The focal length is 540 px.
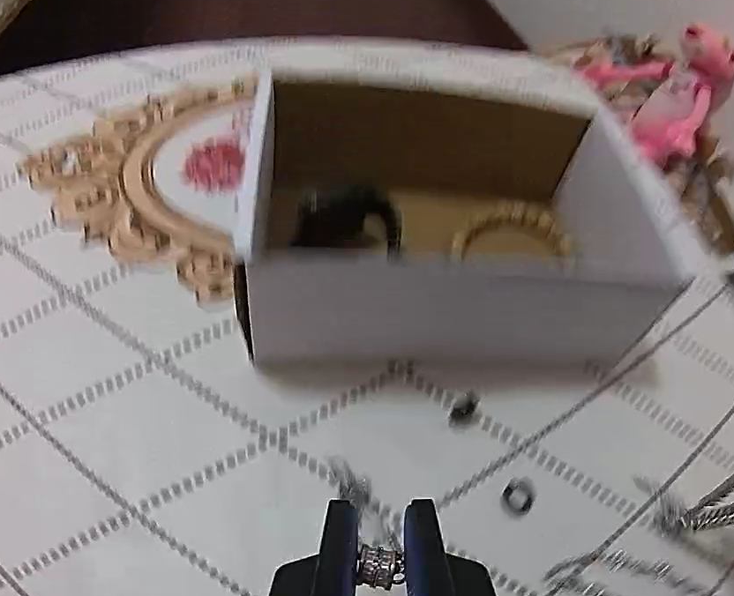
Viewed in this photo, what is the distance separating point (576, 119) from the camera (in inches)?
10.67

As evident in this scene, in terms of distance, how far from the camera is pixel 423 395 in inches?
9.10

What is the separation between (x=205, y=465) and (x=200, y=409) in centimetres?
2.5

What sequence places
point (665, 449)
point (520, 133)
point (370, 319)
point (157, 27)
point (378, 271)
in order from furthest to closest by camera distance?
point (157, 27)
point (520, 133)
point (665, 449)
point (370, 319)
point (378, 271)

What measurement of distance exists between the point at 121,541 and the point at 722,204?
867mm

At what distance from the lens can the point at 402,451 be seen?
0.215m

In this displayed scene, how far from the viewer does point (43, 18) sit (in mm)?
1346

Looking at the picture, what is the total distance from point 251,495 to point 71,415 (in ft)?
0.287

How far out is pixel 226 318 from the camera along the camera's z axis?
0.795 ft

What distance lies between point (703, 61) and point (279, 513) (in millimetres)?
850

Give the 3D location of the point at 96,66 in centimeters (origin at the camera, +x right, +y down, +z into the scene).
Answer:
(-21.3, -19.2, 36.8)

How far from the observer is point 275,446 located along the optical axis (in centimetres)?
20.9

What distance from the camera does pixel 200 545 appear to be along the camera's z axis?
0.593 ft

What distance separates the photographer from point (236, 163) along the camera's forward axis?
1.009ft

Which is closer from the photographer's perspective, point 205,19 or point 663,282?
point 663,282

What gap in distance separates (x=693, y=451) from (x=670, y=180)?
2.285 feet

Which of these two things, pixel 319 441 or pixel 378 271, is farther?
pixel 319 441

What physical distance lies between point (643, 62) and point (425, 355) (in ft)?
2.890

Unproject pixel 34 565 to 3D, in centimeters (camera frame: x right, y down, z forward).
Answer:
(-13.2, 9.9, 16.3)

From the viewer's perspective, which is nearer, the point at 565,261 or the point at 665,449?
the point at 665,449

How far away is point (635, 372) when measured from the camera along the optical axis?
0.255 meters

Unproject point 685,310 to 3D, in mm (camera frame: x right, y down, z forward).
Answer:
(192, 2, 288)

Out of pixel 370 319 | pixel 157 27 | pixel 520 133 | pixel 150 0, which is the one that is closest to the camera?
pixel 370 319
